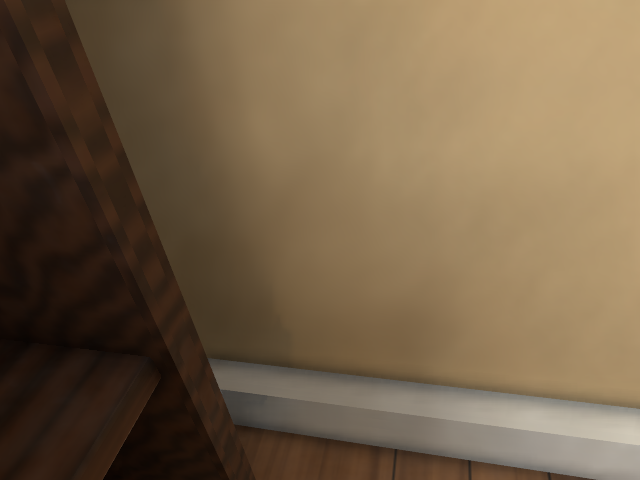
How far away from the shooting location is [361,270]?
0.639 meters

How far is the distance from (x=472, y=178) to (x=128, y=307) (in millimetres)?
378

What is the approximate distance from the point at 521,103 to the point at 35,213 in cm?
43.3

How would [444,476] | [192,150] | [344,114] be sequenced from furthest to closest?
[444,476]
[192,150]
[344,114]

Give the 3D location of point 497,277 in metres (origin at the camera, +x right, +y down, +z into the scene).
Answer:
(0.229, 0.048, 0.596)

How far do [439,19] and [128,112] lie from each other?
37.3cm

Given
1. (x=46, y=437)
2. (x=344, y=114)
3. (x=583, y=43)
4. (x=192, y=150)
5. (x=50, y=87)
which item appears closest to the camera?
(x=50, y=87)

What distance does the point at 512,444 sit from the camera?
0.710 m

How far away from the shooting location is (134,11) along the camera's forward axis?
1.592 feet

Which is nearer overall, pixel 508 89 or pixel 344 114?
pixel 508 89

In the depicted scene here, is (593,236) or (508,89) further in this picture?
(593,236)

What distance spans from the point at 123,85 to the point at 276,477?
25.40 inches

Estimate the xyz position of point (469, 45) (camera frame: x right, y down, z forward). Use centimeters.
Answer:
(14.1, -18.4, 43.6)

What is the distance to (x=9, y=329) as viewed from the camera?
0.409 meters

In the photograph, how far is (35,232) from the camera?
1.048 ft

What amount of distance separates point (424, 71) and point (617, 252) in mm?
312

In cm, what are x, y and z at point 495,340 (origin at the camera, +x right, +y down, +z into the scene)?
(25.3, 14.5, 66.6)

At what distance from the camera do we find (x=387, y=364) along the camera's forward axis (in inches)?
29.62

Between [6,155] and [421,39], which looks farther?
[421,39]

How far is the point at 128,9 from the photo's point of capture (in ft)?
1.592

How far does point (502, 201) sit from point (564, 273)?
0.133m

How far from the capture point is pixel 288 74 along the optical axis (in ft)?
1.611

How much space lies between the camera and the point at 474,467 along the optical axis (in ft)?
2.472
